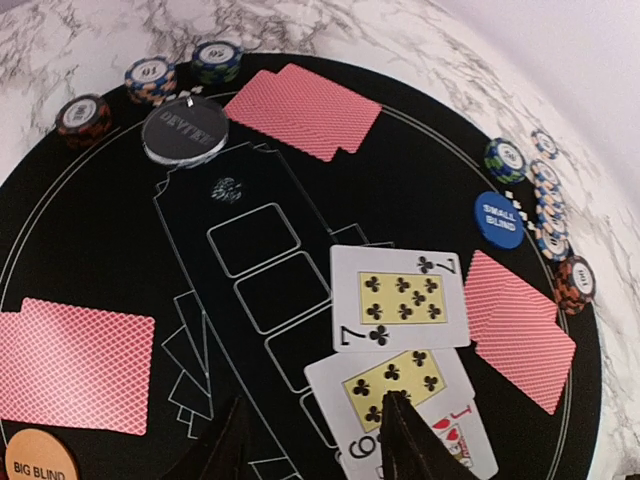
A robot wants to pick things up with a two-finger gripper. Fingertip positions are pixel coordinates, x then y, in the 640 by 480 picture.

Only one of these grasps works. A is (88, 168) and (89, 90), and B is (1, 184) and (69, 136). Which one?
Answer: A

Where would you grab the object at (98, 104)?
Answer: [[50, 146], [122, 107]]

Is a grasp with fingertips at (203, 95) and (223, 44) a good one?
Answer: Yes

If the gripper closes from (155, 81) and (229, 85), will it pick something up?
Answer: No

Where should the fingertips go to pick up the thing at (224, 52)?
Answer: [[181, 65], [253, 71]]

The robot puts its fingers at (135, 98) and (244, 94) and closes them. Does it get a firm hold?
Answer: No

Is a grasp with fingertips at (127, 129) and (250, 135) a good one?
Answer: Yes

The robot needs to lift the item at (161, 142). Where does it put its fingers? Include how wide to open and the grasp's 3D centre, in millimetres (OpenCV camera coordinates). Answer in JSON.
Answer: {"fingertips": [[128, 144], [243, 123]], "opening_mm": 82, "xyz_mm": [-86, -72, 219]}

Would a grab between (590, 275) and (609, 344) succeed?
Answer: No

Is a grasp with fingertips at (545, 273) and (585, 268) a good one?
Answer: Yes

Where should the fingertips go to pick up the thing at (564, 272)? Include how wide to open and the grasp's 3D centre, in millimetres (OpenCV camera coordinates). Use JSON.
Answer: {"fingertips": [[557, 250], [584, 322]], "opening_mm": 65, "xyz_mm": [213, 40, 225]}

